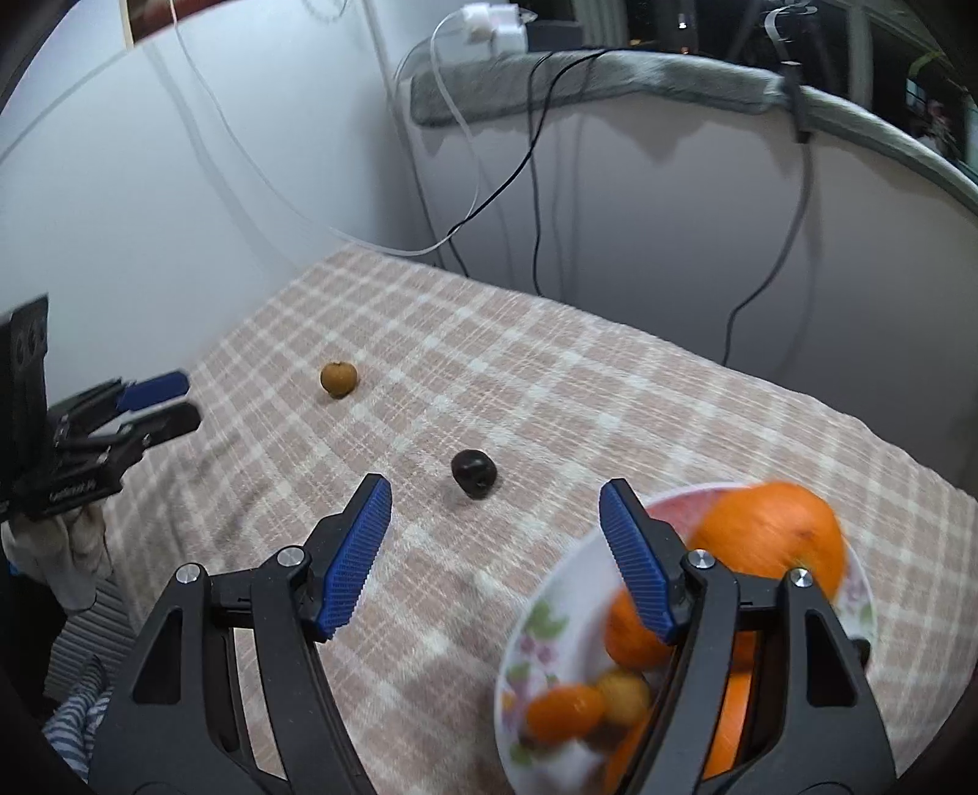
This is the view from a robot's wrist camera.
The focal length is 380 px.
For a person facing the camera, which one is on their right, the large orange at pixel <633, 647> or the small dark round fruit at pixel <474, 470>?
The small dark round fruit
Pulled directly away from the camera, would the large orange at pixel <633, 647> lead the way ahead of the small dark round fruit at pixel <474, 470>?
No
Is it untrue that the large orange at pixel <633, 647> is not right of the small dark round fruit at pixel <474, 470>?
Yes
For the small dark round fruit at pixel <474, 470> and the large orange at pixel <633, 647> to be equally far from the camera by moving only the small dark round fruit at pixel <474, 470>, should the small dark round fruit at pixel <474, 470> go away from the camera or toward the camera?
Toward the camera
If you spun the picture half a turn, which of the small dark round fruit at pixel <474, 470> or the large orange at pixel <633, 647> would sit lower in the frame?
The small dark round fruit
